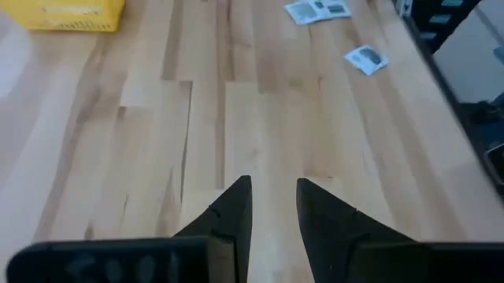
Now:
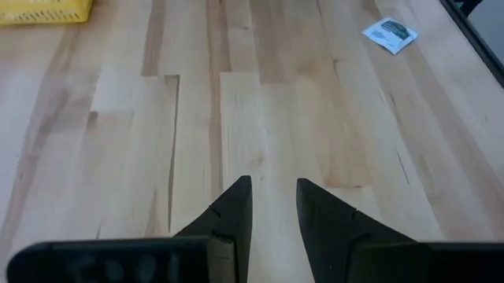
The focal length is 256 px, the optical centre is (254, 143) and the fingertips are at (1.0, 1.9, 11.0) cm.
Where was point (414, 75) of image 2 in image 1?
[382, 94]
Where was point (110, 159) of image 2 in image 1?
[135, 146]
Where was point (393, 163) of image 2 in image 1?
[359, 162]
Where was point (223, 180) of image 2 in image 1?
[225, 168]
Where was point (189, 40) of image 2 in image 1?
[201, 53]
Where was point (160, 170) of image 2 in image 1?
[175, 157]
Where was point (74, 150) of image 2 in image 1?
[106, 137]
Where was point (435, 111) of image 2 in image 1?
[396, 124]
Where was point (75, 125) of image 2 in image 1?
[107, 117]
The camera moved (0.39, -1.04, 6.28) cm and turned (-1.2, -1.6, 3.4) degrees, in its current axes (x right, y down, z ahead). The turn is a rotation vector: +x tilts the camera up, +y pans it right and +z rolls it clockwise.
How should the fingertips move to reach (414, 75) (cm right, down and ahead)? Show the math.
Same point in image 1: (382, 94)
Lens distortion: small
Without the rotation = (382, 94) rotated by (1.2, 1.6, -3.4) degrees = (388, 80)
Parallax in x = 388 - 414 = -26 px
Pixels from centre = 388 - 254 = 134 px
Depth = (focal length · move right - pixels from centre · move ahead) / parallax = (256 · 0.39 - 134 · 6.28) / (-26) = (99.84 - 841.52) / (-26) = -741.68 / (-26) = 28.5 cm
Right of the camera ≈ 18.1 cm
Down from the camera ≈ -7.8 cm
Offset = (right, down, depth) - fingertips = (18.1, -7.8, 28.5) - (1.0, 1.9, 11.0) = (17.1, -9.7, 17.5) cm
Would closing now pinch that exact spot? no
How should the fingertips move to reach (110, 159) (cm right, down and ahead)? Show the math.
Same point in image 1: (135, 146)
Lens distortion: small
Without the rotation = (135, 146) rotated by (1.2, 1.6, -3.4) degrees = (144, 147)
Parallax in x = 144 - 110 = 34 px
Pixels from centre = 144 - 254 = -110 px
Depth = (focal length · move right - pixels from centre · move ahead) / parallax = (256 · 0.39 - (-110) · 6.28) / 34 = (99.84 - (-690.8)) / 34 = 790.64 / 34 = 23.3 cm
Right of the camera = (x - centre x) · depth / focal length = (110 - 254) · 23.3 / 256 = -13.1 cm
Down from the camera = (y - centre y) · depth / focal length = (159 - 143) · 23.3 / 256 = 1.5 cm
Offset = (right, down, depth) - fingertips = (-13.1, 1.5, 23.3) - (1.0, 1.9, 11.0) = (-14.1, -0.4, 12.3) cm
Would closing now pinch that exact spot? no
